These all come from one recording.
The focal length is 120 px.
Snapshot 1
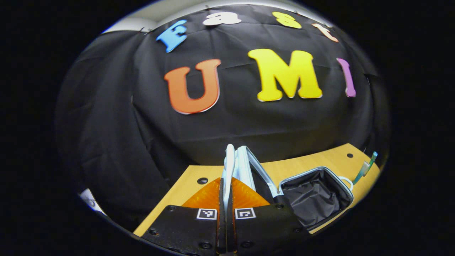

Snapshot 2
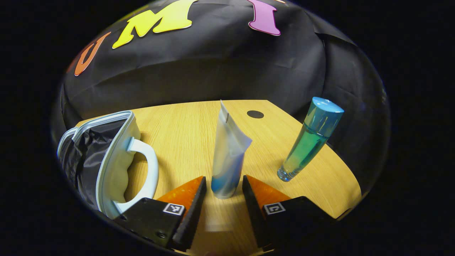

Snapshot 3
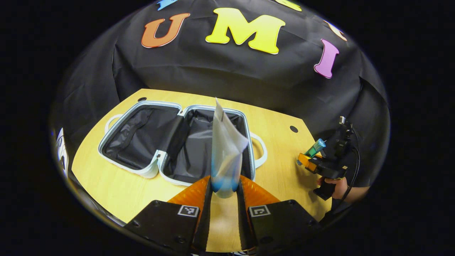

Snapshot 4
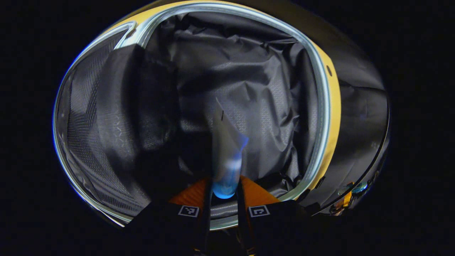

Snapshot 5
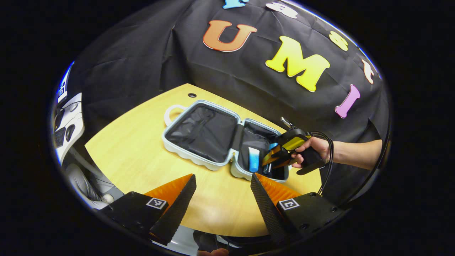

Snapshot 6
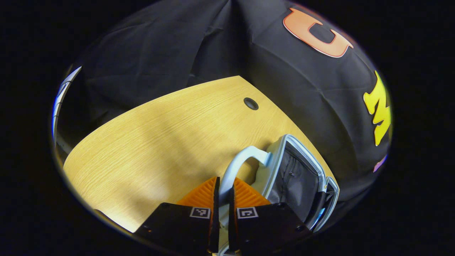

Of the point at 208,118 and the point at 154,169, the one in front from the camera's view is the point at 154,169.
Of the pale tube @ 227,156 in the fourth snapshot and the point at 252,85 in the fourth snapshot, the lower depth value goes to the pale tube @ 227,156 in the fourth snapshot.
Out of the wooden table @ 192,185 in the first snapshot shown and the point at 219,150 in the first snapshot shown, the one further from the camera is the point at 219,150 in the first snapshot shown.
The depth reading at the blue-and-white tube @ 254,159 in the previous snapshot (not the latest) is 401 millimeters.
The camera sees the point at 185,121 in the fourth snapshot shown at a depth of 124 millimeters.
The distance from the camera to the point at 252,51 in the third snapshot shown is 383 millimeters.
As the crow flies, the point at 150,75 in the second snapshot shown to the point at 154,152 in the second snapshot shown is 325 millimeters.
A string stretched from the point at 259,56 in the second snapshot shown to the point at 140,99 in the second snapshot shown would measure 482 millimeters.
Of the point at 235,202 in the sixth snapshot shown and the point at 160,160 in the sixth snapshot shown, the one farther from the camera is the point at 160,160 in the sixth snapshot shown.
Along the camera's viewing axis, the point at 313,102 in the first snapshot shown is 347 millimeters out.
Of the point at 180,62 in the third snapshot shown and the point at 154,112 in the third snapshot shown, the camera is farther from the point at 180,62 in the third snapshot shown.
